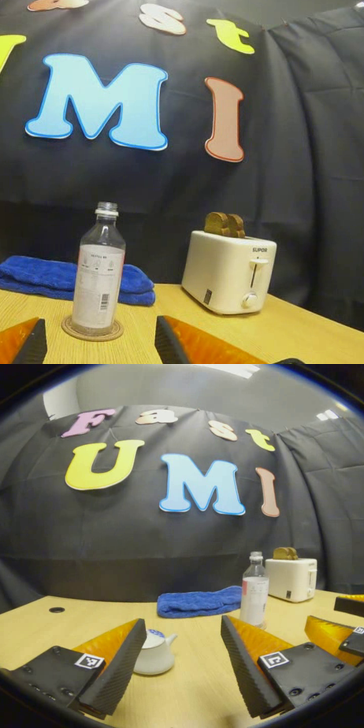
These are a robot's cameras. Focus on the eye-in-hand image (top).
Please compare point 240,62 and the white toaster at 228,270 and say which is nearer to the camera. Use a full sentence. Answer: Comparing point 240,62 and the white toaster at 228,270, the smaller distance from the camera belongs to the white toaster at 228,270.
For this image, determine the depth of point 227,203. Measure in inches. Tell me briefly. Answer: Point 227,203 has a depth from the camera of 28.5 in.
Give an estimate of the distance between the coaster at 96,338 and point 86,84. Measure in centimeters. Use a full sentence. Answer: As the crow flies, the coaster at 96,338 to point 86,84 is 64.7 cm.
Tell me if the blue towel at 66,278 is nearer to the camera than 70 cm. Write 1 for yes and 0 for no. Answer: 1
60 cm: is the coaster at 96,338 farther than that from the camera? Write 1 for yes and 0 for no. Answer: 0
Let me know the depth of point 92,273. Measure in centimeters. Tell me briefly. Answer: Along the camera's viewing axis, point 92,273 is 26.0 cm out.
